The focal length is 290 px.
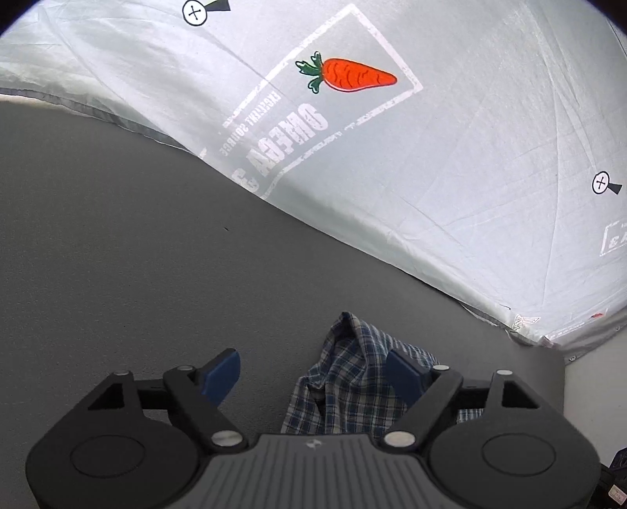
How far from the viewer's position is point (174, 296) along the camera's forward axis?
0.618 ft

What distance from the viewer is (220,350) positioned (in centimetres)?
18.9

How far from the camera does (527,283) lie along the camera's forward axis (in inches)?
13.79

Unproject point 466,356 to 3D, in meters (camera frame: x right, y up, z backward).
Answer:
(0.226, -0.104, -0.378)

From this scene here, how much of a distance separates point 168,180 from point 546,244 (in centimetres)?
41.8

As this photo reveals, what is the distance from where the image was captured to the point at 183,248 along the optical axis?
0.692ft

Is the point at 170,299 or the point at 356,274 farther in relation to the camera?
the point at 356,274

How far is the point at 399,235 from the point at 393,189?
0.247 ft

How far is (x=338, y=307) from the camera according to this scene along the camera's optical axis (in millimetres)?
276

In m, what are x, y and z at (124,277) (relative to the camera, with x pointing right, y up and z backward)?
(-0.130, 0.006, -0.171)

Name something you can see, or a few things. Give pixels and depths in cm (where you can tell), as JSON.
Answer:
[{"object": "white printed sheet", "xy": [431, 156], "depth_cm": 21.7}, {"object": "dark gray table", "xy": [137, 254], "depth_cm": 18.5}, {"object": "blue checked shirt", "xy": [353, 376]}]

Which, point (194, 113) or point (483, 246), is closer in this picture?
point (194, 113)

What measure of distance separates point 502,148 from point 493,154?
0.01m

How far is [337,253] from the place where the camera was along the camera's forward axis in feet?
1.04

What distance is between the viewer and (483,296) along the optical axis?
41.9cm

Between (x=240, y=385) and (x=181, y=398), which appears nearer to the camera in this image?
(x=181, y=398)

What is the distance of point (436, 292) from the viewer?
1.349ft
